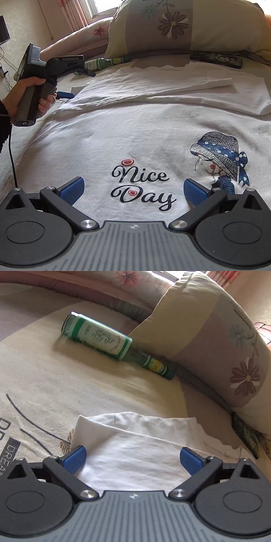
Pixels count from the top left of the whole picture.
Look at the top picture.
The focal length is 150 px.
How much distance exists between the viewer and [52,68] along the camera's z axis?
0.280m

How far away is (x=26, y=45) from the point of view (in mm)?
1613

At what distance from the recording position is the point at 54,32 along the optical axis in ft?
6.618

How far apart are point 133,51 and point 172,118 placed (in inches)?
16.88

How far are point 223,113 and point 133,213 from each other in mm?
187

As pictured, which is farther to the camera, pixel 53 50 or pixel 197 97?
pixel 53 50

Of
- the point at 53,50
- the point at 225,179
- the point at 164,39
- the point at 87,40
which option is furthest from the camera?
the point at 53,50

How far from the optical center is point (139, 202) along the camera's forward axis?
148 mm

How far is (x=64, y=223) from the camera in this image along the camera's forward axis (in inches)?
2.10

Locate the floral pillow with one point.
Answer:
(192, 24)

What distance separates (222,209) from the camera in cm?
7.9

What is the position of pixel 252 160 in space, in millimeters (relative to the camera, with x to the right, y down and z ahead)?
(137, 27, 145)

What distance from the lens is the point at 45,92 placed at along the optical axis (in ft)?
0.940

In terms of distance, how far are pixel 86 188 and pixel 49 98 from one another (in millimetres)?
215

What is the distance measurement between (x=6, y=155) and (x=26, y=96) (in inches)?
7.02

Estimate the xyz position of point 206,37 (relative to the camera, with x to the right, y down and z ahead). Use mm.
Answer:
(225, -318, 393)

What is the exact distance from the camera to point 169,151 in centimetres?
18.6

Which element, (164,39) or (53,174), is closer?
(53,174)
